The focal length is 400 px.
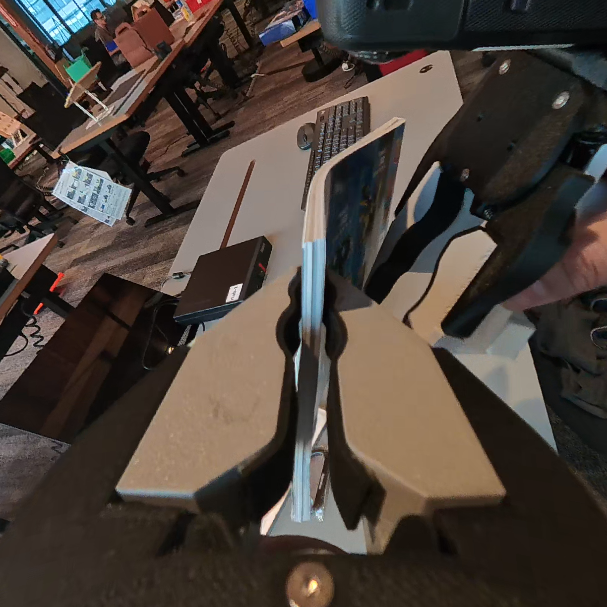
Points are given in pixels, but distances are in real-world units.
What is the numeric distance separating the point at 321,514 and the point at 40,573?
0.466m

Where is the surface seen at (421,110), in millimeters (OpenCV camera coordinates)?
(274, -445, 919)

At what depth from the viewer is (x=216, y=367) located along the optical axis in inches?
3.53

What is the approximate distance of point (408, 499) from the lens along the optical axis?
0.208 ft

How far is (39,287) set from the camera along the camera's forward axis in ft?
6.141

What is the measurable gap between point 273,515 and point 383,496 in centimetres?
48.4

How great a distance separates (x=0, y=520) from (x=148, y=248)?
1.891m

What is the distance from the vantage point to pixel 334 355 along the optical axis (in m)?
0.105

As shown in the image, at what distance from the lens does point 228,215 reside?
1.068m

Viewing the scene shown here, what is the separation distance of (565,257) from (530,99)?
5.8 centimetres

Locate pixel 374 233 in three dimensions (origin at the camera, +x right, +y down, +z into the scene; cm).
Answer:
(4.0, -3.9, 22.3)

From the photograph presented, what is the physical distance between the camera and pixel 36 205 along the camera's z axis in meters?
4.063

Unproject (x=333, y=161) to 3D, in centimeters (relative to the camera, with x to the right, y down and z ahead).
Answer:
(1.2, -5.4, 15.1)

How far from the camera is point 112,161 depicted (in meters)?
3.079

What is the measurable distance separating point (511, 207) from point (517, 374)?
0.380m

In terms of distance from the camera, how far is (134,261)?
3.044 metres

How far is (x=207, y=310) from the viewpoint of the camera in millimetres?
788
